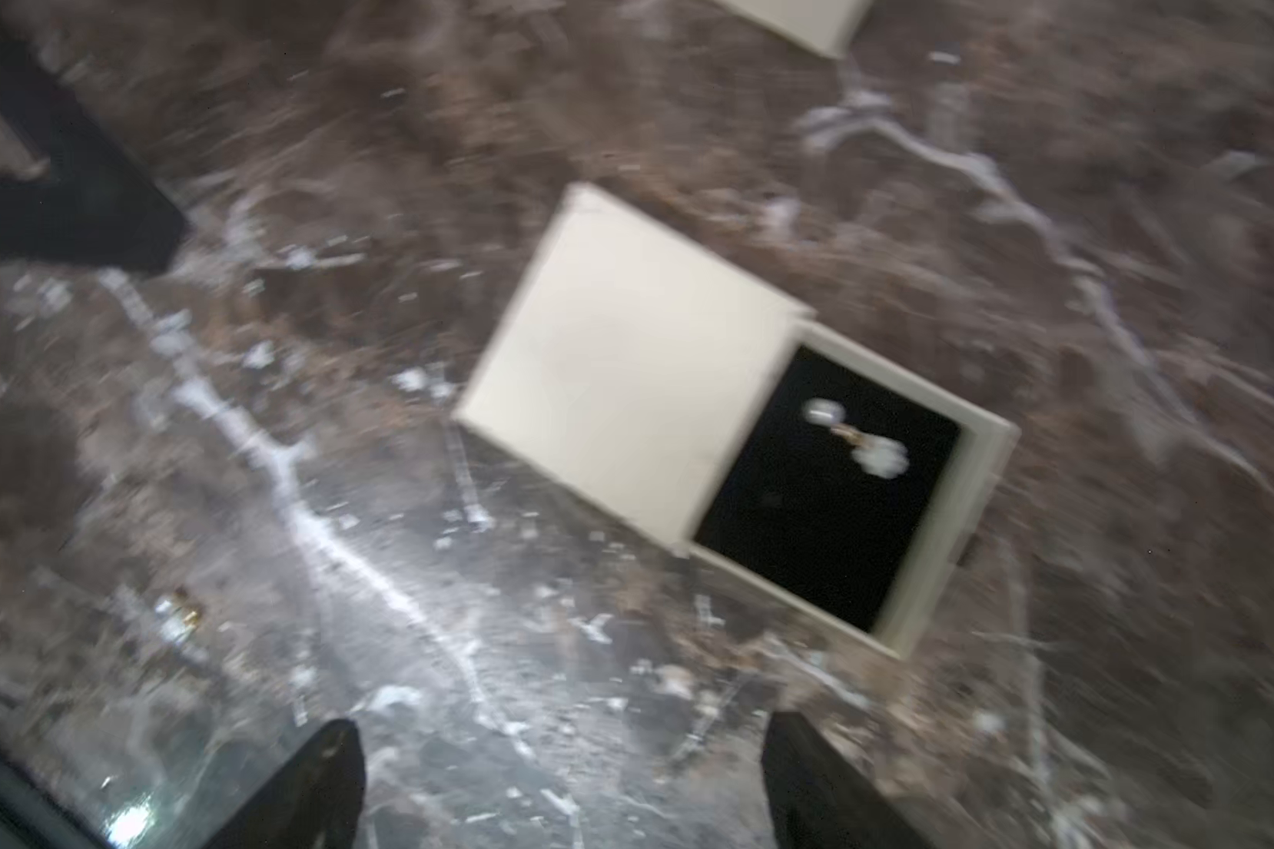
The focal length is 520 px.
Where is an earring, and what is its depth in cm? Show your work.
Position in the image: (881, 455)
Edge pixels: (803, 406), (904, 471)
Span in the image = sqrt((904 - 803)**2 + (471 - 406)**2) = 120 px
Real span ~ 3.8 cm
Depth = focal length * real span / span in the image = 520 * 3.8 / 120 = 16.5 cm
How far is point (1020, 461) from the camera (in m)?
0.183
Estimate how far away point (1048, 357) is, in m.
0.182
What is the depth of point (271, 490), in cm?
20.6
